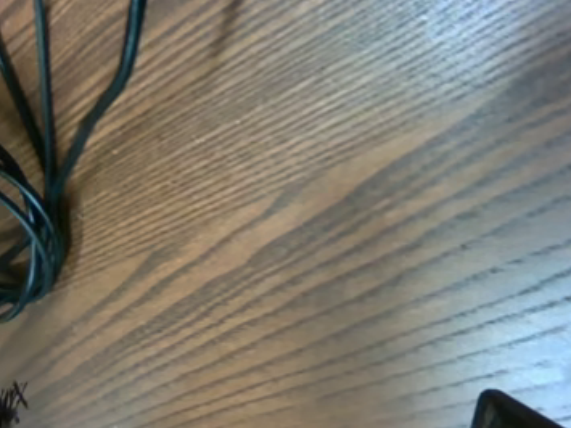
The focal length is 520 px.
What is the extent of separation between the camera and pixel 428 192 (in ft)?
0.58

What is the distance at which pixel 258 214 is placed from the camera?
204 millimetres

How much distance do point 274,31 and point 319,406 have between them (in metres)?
0.15

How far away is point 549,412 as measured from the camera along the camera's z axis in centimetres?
18.3

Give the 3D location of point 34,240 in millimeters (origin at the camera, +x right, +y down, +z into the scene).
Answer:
(-120, 13, 241)

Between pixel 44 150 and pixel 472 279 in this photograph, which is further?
pixel 44 150

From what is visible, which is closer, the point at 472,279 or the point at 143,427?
the point at 472,279

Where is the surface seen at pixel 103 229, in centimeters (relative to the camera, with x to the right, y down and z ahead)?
(-8.5, 0.7, 23.9)

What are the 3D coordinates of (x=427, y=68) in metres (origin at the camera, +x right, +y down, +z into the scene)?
(0.043, -0.045, 0.164)

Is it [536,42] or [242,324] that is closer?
[536,42]

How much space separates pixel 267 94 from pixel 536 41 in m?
0.08

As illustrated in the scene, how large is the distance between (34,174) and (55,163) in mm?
17

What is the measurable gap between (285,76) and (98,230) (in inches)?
4.69

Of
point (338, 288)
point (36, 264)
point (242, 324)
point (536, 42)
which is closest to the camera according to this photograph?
point (536, 42)

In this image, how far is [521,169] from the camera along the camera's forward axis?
16.3cm

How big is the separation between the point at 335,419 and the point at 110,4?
192mm

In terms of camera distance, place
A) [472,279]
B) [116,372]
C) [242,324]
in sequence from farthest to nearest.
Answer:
[116,372] > [242,324] > [472,279]

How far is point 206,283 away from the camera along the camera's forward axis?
225 mm

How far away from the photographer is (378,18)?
0.17 metres

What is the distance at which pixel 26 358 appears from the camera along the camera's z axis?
0.30 meters

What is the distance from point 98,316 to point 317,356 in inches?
4.63

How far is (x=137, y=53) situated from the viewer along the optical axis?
20.2cm

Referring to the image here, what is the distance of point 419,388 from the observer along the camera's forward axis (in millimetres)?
200
